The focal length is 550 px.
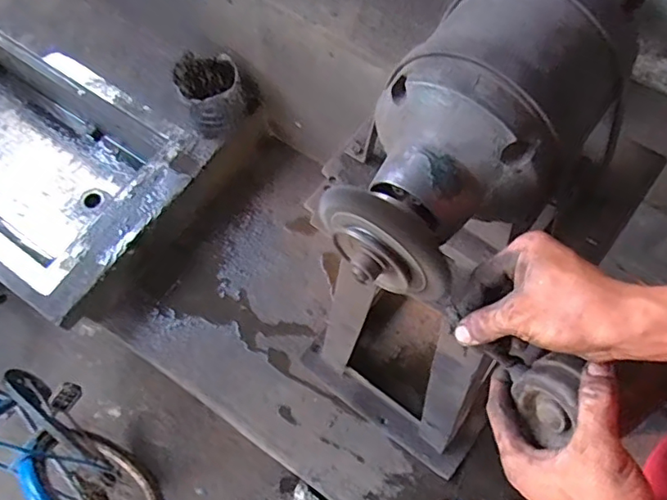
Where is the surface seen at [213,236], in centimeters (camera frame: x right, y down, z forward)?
(-33.1, -3.6, 151.5)

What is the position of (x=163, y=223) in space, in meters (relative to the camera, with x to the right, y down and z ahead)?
(-0.443, -0.068, 1.434)

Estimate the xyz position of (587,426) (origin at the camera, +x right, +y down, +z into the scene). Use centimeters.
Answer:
(16.3, 11.4, 35.6)

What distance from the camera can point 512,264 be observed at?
1.301ft

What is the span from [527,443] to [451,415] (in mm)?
589

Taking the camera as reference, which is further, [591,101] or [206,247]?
[206,247]

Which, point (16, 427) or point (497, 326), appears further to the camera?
point (16, 427)

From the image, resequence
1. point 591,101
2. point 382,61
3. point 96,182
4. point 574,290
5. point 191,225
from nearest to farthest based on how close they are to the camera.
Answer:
point 574,290, point 591,101, point 382,61, point 191,225, point 96,182

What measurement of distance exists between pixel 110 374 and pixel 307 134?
4.653 feet

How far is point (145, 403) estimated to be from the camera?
2.15 m

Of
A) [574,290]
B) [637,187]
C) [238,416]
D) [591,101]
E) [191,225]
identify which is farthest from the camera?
[191,225]

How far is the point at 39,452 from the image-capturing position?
5.677 feet

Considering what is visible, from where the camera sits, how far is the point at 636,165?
61.8 cm

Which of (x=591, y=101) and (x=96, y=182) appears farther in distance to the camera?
(x=96, y=182)

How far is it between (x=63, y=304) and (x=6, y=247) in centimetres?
26.7

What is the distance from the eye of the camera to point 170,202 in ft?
4.70

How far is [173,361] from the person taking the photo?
1.37m

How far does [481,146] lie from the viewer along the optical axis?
40.4 centimetres

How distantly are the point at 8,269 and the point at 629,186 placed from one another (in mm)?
1346

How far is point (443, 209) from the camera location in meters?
0.42

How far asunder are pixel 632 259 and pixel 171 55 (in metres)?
1.36

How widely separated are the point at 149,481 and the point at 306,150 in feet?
4.46

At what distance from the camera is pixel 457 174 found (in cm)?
41.5
